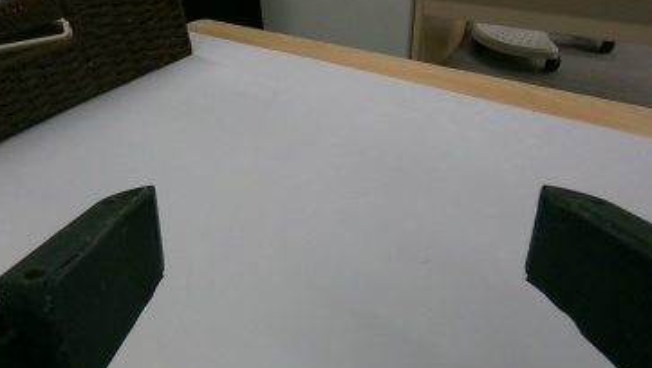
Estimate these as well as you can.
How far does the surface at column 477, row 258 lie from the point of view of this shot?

Looks like 25.6cm.

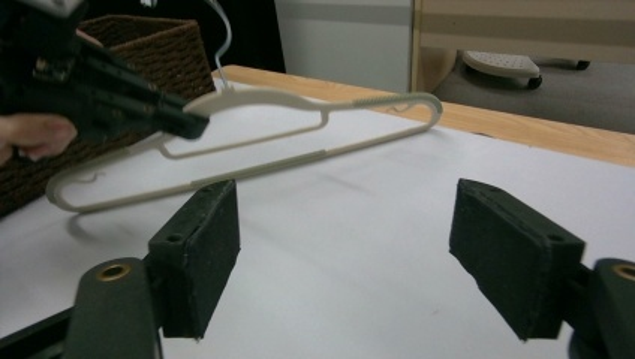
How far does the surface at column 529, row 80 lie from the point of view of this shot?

Looks like 162.9cm.

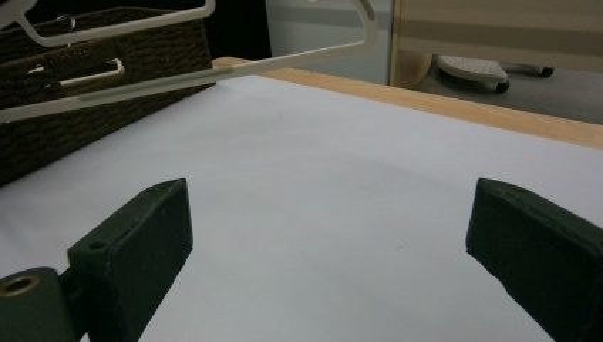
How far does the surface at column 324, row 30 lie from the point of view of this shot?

Looks like 156.8cm.

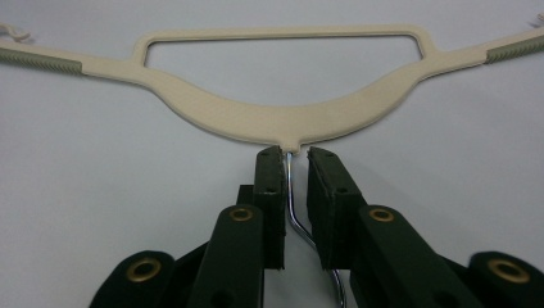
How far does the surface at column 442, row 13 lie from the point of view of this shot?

Looks like 15.7cm.

